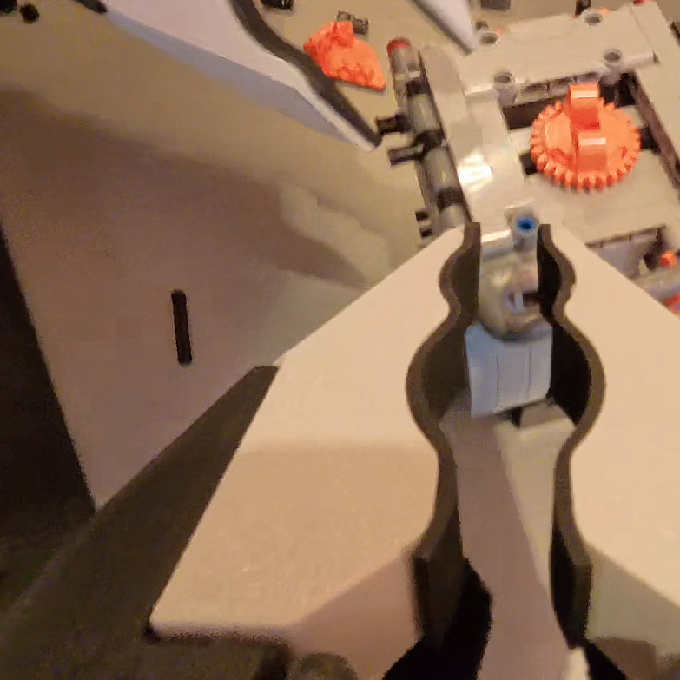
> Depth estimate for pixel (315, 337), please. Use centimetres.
10.3 cm.
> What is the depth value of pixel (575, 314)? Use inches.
It's about 3.9 in away.
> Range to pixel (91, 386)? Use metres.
Depth: 0.292 m.
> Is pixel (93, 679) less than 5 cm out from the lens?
No.
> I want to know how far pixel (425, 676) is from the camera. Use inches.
8.9 in or so.
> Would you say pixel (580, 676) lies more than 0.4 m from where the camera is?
No.
